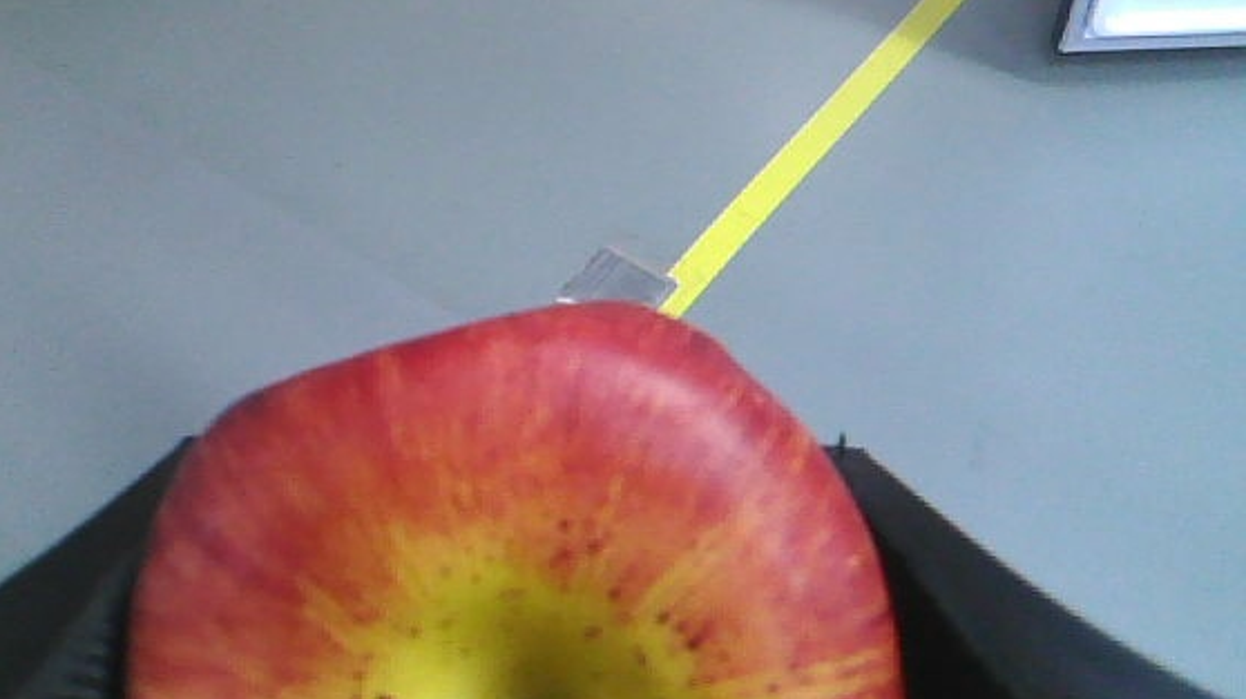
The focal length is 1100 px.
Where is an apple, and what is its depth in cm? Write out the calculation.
Position in the image: (523, 561)
Edges: (146, 560), (876, 560)
Size in pixels = 876 − 146 = 730 px
Real size ≈ 6.0 cm
Distance = focal length × real size ÷ size in pixels = 1100 × 6.0 ÷ 730 = 9.0 cm
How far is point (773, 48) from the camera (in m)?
1.736
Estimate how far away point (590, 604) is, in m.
0.091
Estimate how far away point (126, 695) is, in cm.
8.4
